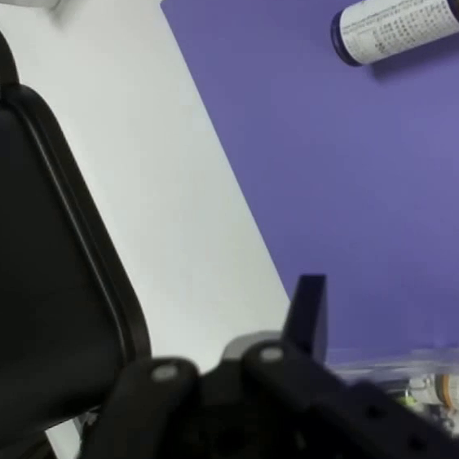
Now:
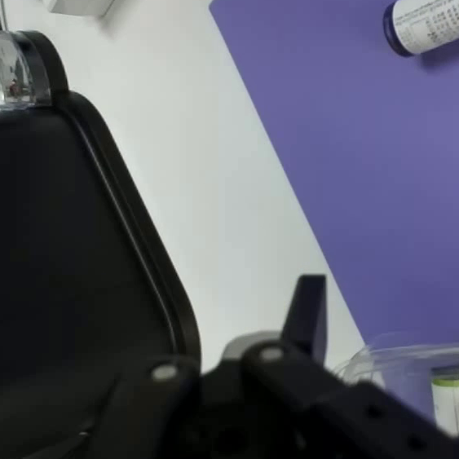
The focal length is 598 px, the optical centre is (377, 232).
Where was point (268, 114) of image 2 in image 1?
[219, 118]
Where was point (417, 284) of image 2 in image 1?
[365, 296]
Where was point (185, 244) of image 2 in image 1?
[136, 247]
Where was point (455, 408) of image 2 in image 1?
hidden
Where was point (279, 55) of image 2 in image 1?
[230, 58]
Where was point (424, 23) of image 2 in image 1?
[371, 33]
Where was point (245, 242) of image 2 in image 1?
[196, 247]
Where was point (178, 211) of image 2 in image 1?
[129, 213]
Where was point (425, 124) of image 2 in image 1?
[374, 135]
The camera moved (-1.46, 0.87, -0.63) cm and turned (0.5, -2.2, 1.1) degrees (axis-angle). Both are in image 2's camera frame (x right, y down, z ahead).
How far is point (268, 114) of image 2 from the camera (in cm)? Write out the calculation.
In image 1: (219, 118)
Lens distortion: small
With the camera's turn undone = (219, 118) rotated by (-0.5, 2.2, -1.1) degrees = (241, 127)
Parallax in x = 241 - 268 = -27 px
Pixels from centre = 241 - 377 = -136 px
Depth = (focal length · move right - pixels from centre · move ahead) / parallax = (598 · (-1.46) - (-136) · (-0.63)) / (-27) = (-873.08 - 85.68) / (-27) = -958.76 / (-27) = 35.5 cm
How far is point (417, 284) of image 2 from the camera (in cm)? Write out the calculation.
In image 1: (365, 296)
Lens distortion: small
With the camera's turn undone = (365, 296) rotated by (-0.5, 2.2, -1.1) degrees = (389, 301)
Parallax in x = 389 - 417 = -28 px
Pixels from centre = 389 - 377 = 12 px
Depth = (focal length · move right - pixels from centre · move ahead) / parallax = (598 · (-1.46) - 12 · (-0.63)) / (-28) = (-873.08 - (-7.56)) / (-28) = -865.52 / (-28) = 30.9 cm
